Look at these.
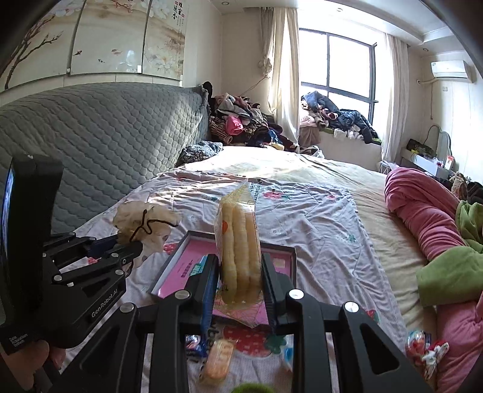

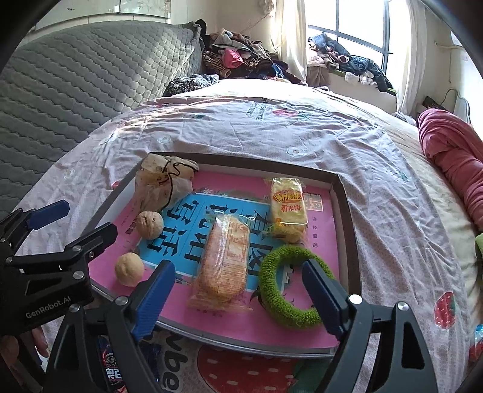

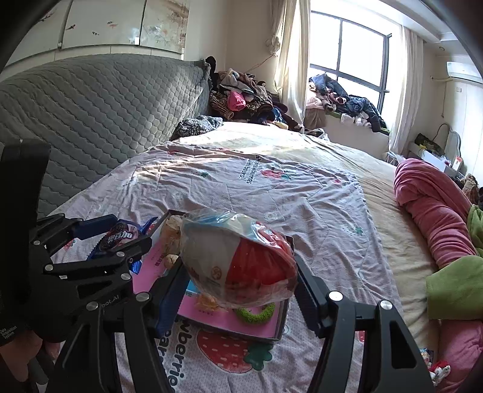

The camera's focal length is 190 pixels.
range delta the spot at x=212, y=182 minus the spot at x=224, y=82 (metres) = -1.0
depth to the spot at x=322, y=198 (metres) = 0.6
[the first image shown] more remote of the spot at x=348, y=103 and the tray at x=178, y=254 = spot at x=348, y=103
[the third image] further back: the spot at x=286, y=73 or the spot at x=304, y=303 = spot at x=286, y=73
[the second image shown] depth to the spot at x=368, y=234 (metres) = 0.2
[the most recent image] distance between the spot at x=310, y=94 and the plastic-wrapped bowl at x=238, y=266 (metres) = 2.7
